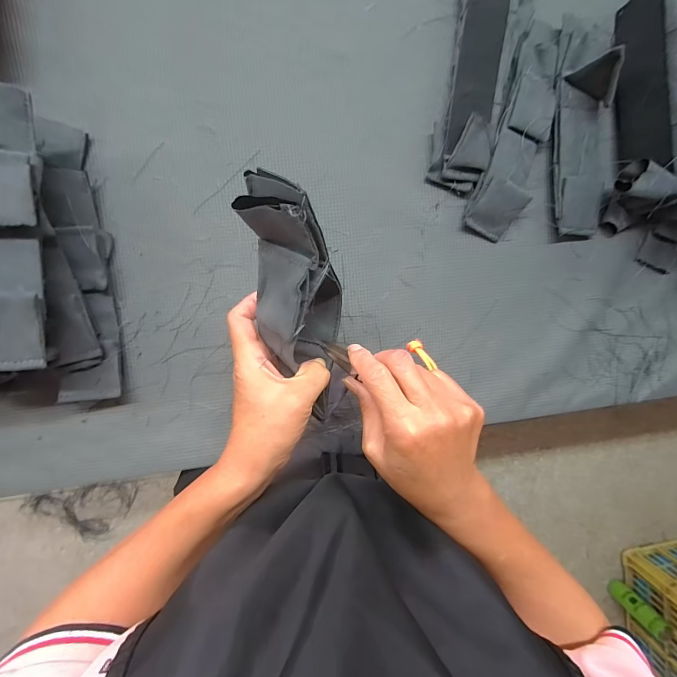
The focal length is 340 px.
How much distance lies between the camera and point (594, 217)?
1.151ft

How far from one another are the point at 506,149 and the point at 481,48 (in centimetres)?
9.3

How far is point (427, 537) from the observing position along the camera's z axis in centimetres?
22.8

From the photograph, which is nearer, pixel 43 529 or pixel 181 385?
pixel 181 385

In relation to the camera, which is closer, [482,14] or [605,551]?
[482,14]

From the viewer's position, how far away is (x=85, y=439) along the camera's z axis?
0.333 meters

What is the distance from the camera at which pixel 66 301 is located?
283mm

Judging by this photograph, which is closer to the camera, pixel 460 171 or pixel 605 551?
pixel 460 171

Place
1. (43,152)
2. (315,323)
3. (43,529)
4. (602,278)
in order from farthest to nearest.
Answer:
(43,529)
(602,278)
(43,152)
(315,323)

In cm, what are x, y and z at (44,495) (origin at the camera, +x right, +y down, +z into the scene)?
(-102.9, 55.0, 120.4)

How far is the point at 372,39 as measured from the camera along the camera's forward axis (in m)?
0.323

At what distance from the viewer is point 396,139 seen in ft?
1.099

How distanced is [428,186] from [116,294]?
0.313 meters

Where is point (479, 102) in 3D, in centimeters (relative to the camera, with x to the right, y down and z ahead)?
(12.9, -21.6, 31.5)

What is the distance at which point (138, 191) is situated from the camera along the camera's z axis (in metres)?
0.311

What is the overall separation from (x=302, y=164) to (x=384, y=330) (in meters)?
0.178

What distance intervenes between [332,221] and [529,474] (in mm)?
1315

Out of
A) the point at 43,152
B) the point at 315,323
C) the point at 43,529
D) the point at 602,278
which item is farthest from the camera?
the point at 43,529

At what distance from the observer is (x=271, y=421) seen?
0.703 ft

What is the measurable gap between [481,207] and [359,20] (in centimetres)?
20.5

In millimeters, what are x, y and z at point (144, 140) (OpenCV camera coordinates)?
(-175, -178, 310)

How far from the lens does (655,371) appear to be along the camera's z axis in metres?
0.380

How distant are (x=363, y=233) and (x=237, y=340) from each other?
0.174 metres
